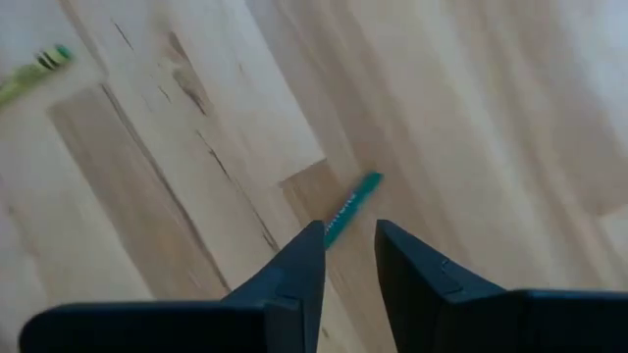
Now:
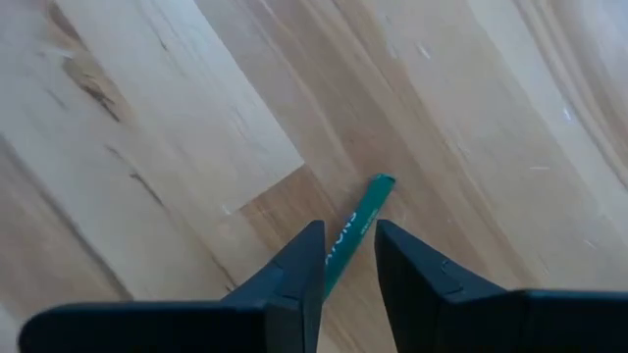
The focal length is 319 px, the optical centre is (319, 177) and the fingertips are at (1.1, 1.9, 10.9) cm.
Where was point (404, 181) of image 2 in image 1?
[388, 175]
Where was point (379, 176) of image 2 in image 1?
[372, 172]
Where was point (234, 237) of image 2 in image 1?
[274, 205]
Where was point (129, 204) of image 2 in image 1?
[206, 173]
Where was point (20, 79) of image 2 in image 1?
[144, 81]
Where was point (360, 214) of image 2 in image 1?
[357, 196]
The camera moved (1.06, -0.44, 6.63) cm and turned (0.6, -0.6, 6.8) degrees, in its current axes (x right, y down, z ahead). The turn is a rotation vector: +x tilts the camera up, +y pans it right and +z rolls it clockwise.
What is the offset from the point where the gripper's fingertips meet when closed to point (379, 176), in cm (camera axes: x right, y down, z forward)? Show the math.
In image 1: (372, 172)
Lens distortion: small
Corrected for the turn = (372, 172) rotated by (-0.6, 0.6, -6.8) degrees = (375, 169)
Parallax in y = 169 - 176 = -7 px, too small to triangulate
Depth ~ 12.6 cm
Right of the camera = (x - centre x) * depth / focal length = (379 - 319) * 12.6 / 319 = 2.4 cm
Down from the camera = (y - centre y) * depth / focal length = (176 - 177) * 12.6 / 319 = 0.0 cm
Offset = (right, down, depth) - fingertips = (2.4, 0.0, 12.6) - (1.1, 1.9, 10.9) = (1.3, -1.9, 1.7) cm
Would closing now pinch that exact spot? no
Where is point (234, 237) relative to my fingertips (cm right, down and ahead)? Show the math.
In image 1: (274, 205)
Lens distortion: small
Corrected for the turn = (274, 205) rotated by (-0.6, 0.6, -6.8) degrees = (281, 213)
Parallax in x = 281 - 234 = 47 px
Pixels from centre = 281 - 319 = -38 px
Depth = (focal length * move right - pixels from centre * move ahead) / parallax = (319 * 1.06 - (-38) * 6.63) / 47 = (338.14 - (-251.94)) / 47 = 590.08 / 47 = 12.6 cm
Right of the camera = (x - centre x) * depth / focal length = (234 - 319) * 12.6 / 319 = -3.4 cm
Down from the camera = (y - centre y) * depth / focal length = (237 - 177) * 12.6 / 319 = 2.4 cm
Offset = (right, down, depth) - fingertips = (-3.4, 2.4, 12.6) - (1.1, 1.9, 10.9) = (-4.5, 0.5, 1.7) cm
Would closing now pinch that exact spot? maybe
